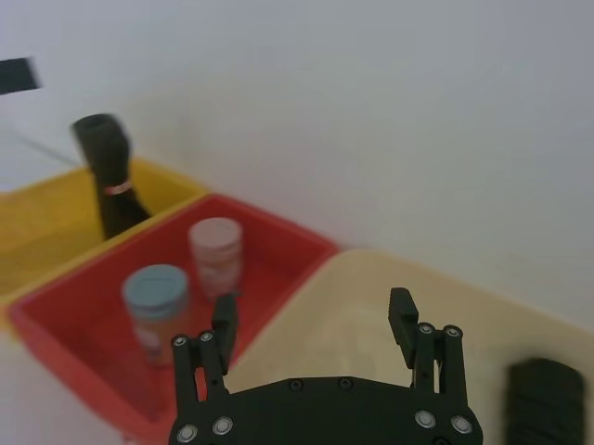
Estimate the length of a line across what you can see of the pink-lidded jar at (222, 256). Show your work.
Real size ≈ 4.7 cm
Edge pixels: (196, 263), (242, 252)
Size in the image = √((242 − 196)² + (263 − 252)²) = 47 px
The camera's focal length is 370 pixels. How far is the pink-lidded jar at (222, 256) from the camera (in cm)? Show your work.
Distance from the camera = focal length × real size / size in the image = 370 × 4.7 / 47 = 37.0 cm
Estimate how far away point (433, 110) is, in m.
0.288
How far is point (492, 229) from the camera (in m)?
0.306
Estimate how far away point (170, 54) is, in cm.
40.8
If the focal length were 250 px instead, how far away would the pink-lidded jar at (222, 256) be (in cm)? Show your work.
Distance from the camera = focal length × real size / size in the image = 250 × 4.7 / 47 = 25.0 cm
